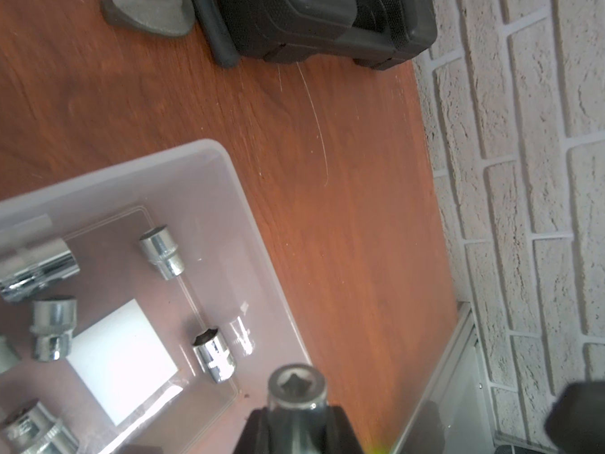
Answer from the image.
Input: How far is the surface at <564, 304> located from the surface at <373, 56>? Report lengths in centimetres.
Output: 45.5 centimetres
Input: how far is the surface at <16, 188> from the surface at <65, 110> in real life
Report lengths in centimetres.
Output: 4.0 centimetres
Input: please estimate depth for the surface at <16, 188>
Report lengths in centimetres.
Output: 12.7 centimetres
Input: Please identify which of the surface at <372, 280> and the surface at <65, 110> is nearest the camera.
Output: The surface at <65, 110>
Input: Distance from camera: which is greater, the surface at <564, 304> or the surface at <83, 423>?
Output: The surface at <564, 304>
Input: Say the depth of the surface at <373, 56>. Report lengths in centimetres.
Output: 28.4 centimetres
